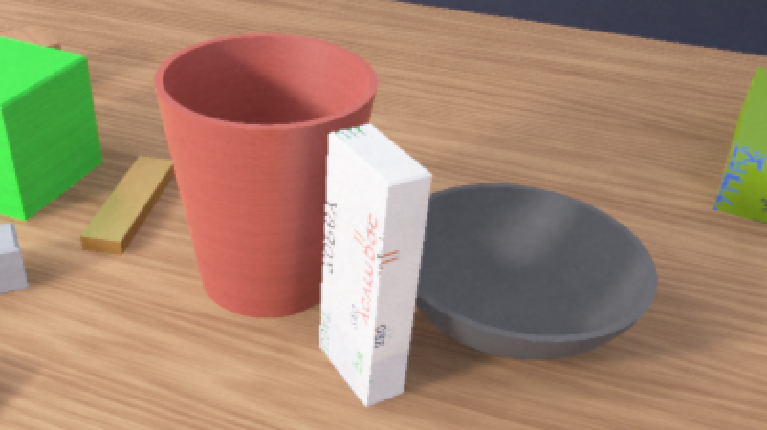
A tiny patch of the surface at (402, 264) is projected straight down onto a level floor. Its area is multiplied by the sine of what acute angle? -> 0 degrees
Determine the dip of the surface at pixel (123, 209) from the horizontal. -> 0 degrees
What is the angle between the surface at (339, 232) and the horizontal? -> 90 degrees
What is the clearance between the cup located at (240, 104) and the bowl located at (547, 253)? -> 1.8 centimetres
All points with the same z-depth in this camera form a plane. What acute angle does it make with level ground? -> 56 degrees
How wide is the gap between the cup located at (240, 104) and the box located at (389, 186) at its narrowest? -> 1.0 centimetres
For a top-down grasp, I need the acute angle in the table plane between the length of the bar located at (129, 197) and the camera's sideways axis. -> 83 degrees
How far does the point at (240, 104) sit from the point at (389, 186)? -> 11.9 centimetres
